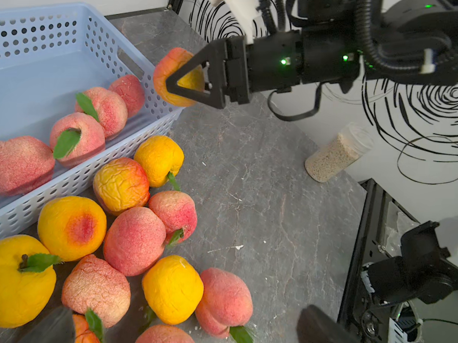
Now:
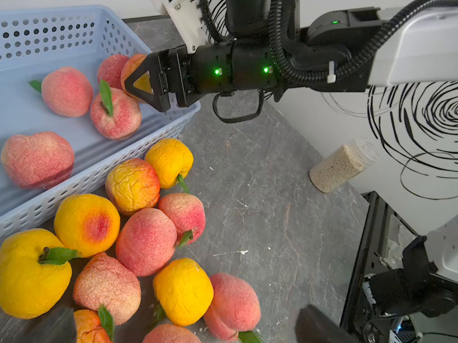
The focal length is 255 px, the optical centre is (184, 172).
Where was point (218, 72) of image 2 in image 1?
moved
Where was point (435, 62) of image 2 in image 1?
moved
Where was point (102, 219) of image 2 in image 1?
[86, 220]
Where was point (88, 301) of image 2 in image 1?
[76, 304]
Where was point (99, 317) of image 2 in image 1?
[87, 320]
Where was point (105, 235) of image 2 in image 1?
[91, 236]
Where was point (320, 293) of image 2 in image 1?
[318, 284]
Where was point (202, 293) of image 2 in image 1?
[189, 290]
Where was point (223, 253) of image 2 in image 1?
[217, 249]
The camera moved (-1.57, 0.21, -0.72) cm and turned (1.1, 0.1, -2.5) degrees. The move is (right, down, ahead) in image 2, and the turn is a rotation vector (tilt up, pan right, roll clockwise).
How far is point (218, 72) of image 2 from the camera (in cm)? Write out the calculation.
In image 1: it moved, so can't triangulate
Estimated depth ~ 30.7 cm
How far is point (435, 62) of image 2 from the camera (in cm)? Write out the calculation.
In image 1: it moved, so can't triangulate
Estimated depth ~ 22.9 cm
